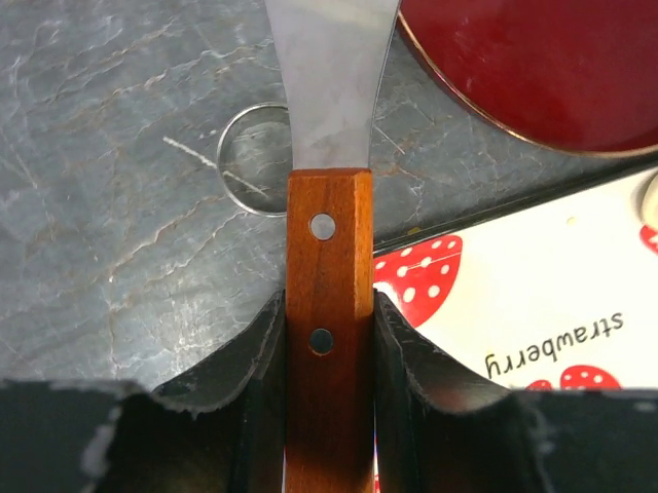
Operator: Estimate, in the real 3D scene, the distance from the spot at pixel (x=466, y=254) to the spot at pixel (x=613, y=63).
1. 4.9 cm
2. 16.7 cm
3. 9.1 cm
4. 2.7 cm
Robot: 2
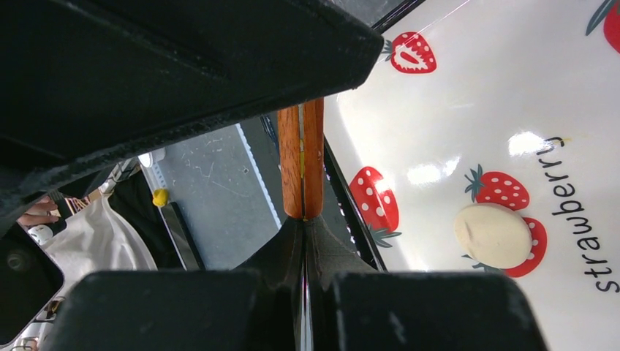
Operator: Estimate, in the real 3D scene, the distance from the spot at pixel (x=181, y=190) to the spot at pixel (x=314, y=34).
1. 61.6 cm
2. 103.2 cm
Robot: 1
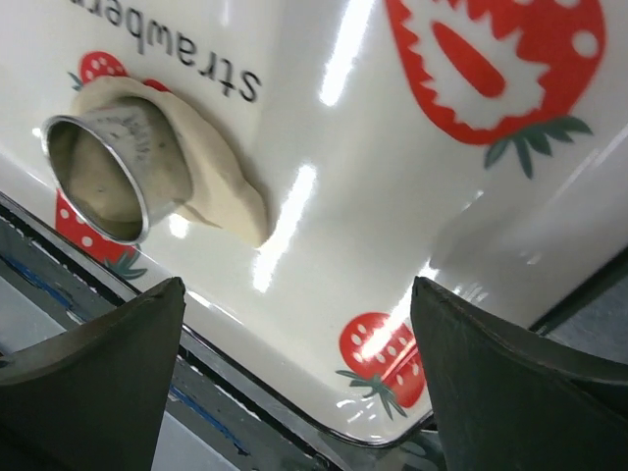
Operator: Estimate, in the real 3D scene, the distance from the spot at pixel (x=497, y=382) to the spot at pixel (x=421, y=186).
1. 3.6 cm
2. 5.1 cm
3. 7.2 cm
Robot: 3
